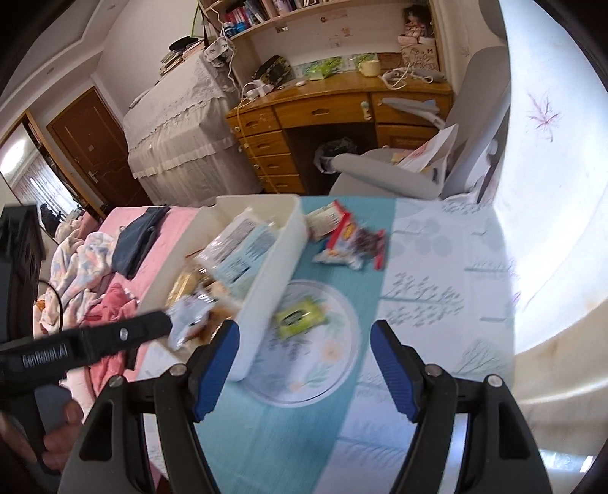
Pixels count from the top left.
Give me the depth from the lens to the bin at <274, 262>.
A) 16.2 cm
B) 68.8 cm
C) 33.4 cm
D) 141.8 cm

C)

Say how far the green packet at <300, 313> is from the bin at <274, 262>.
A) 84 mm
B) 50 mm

A)

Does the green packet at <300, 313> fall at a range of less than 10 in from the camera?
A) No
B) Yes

A)

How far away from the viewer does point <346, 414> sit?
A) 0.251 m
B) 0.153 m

A)

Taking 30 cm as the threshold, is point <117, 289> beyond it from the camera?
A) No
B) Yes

B)

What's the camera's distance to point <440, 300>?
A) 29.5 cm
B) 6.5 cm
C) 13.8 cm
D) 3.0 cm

A)

